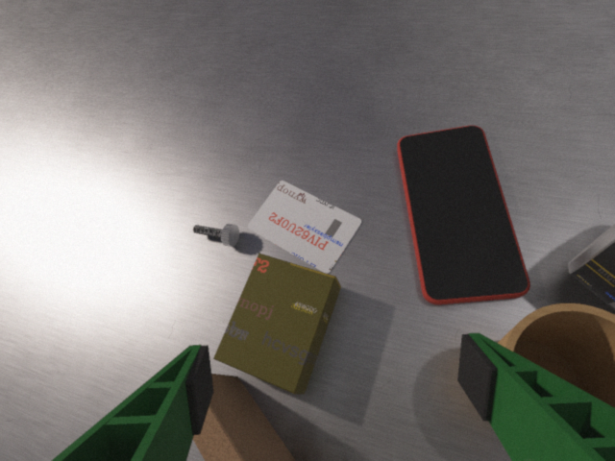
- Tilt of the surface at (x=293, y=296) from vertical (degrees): 90
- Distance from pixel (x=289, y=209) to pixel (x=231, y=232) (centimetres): 5
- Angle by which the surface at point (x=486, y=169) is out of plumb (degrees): 90
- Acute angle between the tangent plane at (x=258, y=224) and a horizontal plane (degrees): 0
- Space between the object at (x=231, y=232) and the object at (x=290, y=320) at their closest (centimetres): 4
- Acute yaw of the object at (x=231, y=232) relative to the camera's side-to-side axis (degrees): 15
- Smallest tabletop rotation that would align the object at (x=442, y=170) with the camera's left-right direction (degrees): 88
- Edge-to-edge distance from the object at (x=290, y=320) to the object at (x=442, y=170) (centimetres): 6
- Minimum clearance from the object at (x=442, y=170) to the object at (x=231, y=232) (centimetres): 14
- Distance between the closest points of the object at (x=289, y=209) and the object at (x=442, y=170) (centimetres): 4
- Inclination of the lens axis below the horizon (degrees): 63
